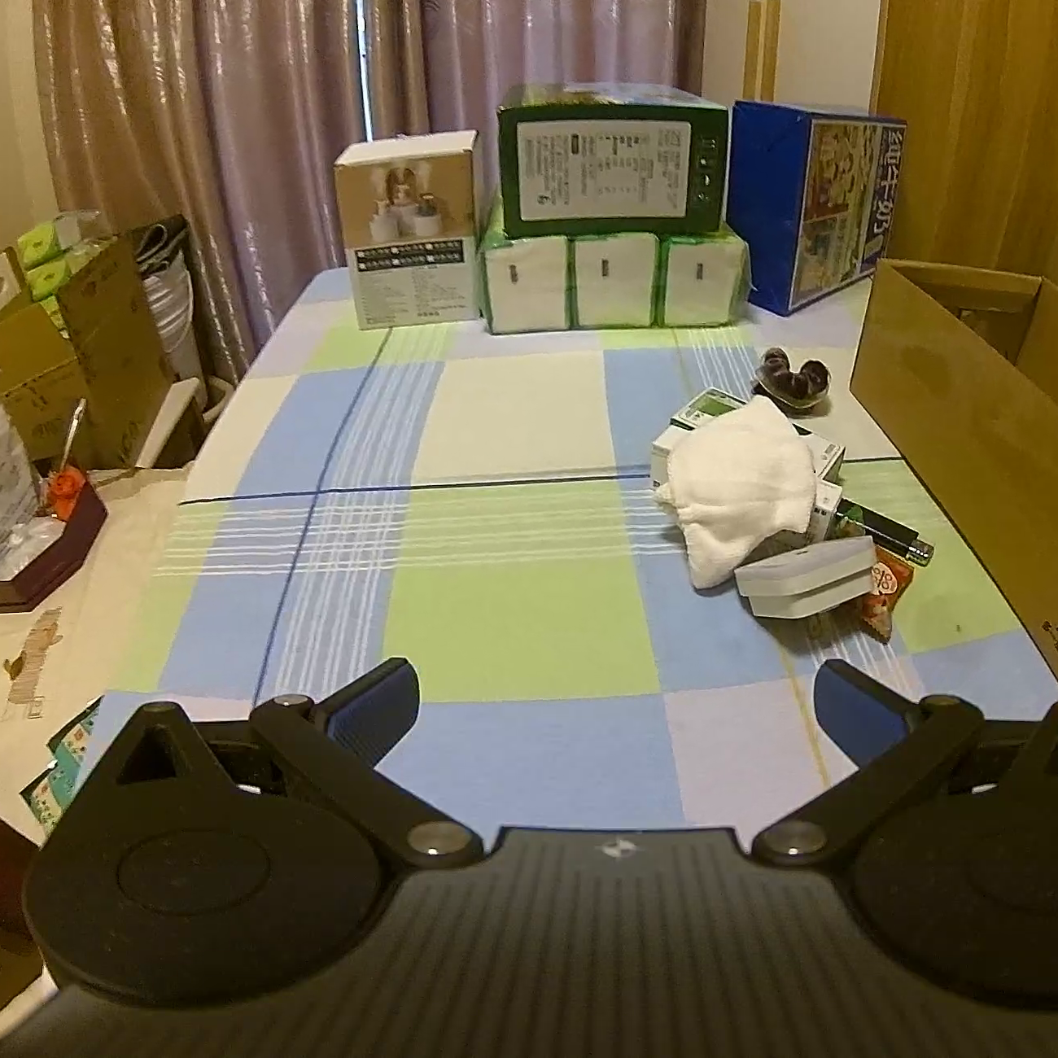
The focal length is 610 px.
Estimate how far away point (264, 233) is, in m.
1.27
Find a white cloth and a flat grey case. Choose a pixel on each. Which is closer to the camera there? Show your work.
White cloth: at (741, 488), depth ~ 33.5 cm
Flat grey case: at (806, 574), depth ~ 28.9 cm
Depths: 28.9 < 33.5
Answer: flat grey case
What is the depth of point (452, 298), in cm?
56.9
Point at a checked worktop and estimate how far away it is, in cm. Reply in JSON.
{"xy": [513, 619], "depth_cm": 33.5}
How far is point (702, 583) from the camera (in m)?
0.35
